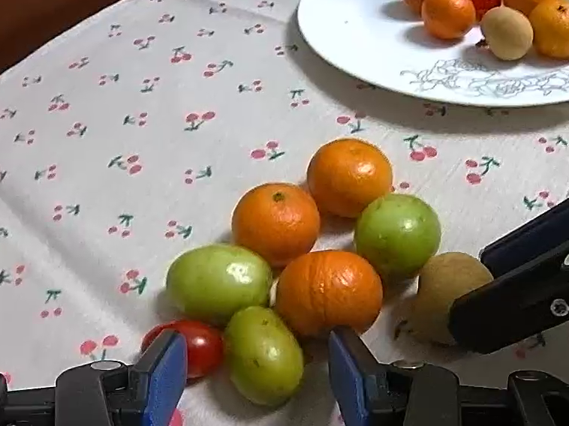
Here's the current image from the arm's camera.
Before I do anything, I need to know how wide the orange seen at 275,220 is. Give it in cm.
About 3.0 centimeters.
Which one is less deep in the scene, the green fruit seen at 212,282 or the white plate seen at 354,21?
The green fruit is the nearer one.
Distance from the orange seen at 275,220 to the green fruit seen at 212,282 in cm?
approx 3.1 centimeters
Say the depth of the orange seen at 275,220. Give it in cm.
Somewhere near 19.2 centimeters.
